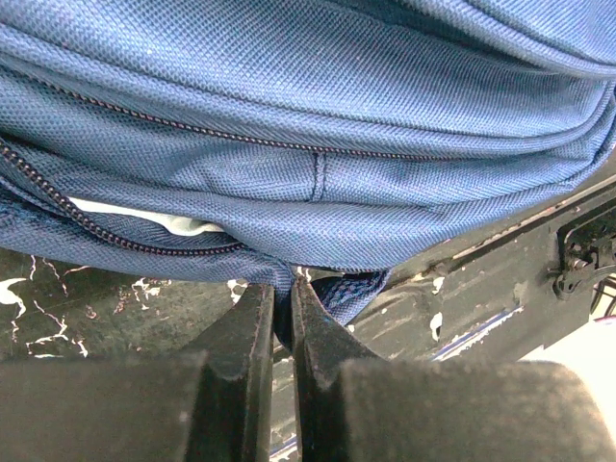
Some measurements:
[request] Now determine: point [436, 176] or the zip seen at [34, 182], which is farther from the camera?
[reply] point [436, 176]
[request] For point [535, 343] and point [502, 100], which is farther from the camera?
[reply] point [535, 343]
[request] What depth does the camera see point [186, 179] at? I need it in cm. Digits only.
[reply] 12.2
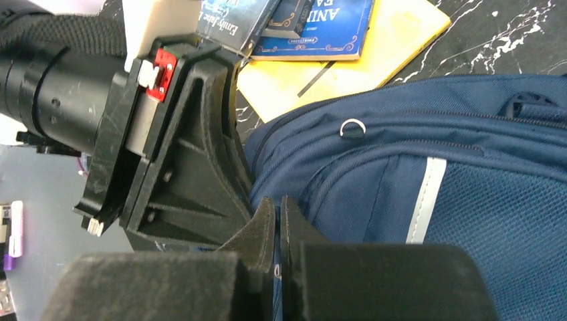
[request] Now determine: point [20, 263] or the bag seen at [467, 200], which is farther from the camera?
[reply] point [20, 263]
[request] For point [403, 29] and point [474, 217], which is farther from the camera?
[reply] point [403, 29]
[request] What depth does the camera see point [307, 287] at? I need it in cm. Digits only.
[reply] 3.1
